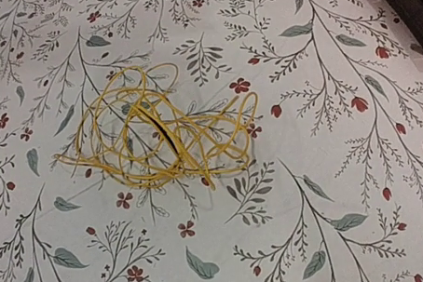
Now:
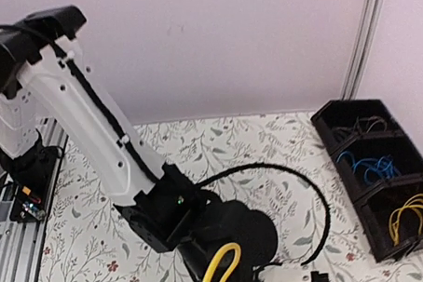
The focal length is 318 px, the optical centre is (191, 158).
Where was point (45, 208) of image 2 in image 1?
out of view
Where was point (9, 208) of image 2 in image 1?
out of view
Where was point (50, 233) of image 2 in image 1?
out of view
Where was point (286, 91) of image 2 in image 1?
out of view
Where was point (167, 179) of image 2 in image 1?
moved
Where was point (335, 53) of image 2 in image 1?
out of view
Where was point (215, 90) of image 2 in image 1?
out of view
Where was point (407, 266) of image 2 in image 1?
out of view
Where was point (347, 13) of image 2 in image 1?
out of view
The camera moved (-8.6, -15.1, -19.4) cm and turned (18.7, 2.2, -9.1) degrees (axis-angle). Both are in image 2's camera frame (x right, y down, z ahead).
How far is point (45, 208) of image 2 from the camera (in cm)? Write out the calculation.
Match in image 1: out of view, so can't triangulate
Estimated depth ~ 57.0 cm
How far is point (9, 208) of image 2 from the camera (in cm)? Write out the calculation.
Match in image 1: out of view, so can't triangulate
Estimated depth ~ 57.0 cm
